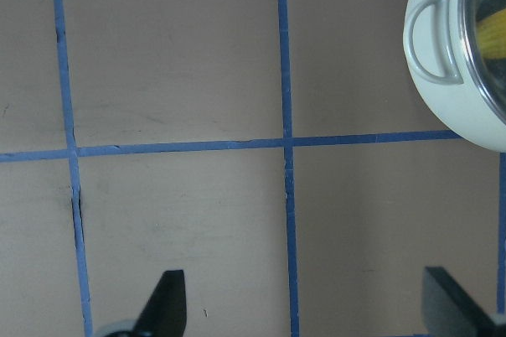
Seen from the wrist camera, the corn at <505, 33> sits off the gripper axis vertically, at 0.13m up.
The corn at <505, 33> is at a depth of 0.34m.
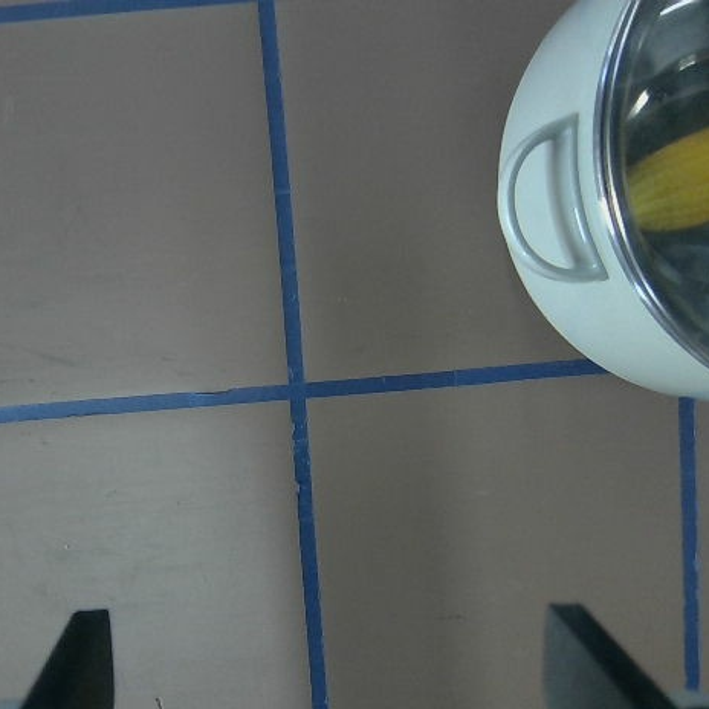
Seen from the wrist camera, the lid at <665, 179> sits off the gripper axis vertically, at 0.13m up.
The lid at <665, 179> is at a depth of 0.34m.
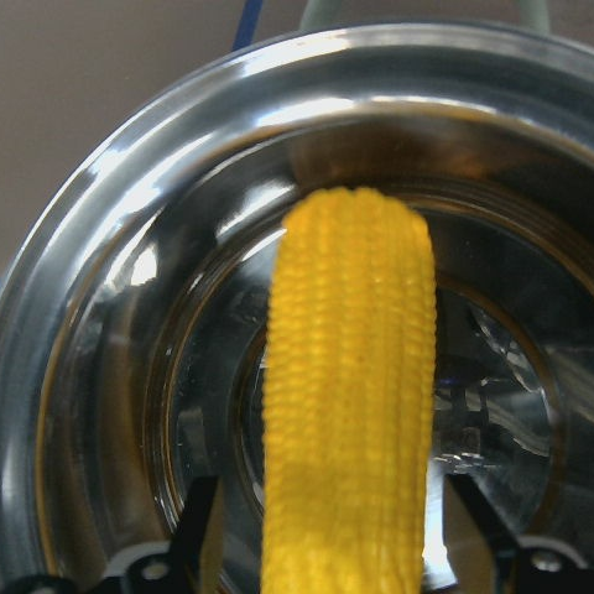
Seen from the wrist camera, the corn at <352, 314> sits off the gripper axis vertically, at 0.05m up.
The corn at <352, 314> is at a depth of 0.18m.
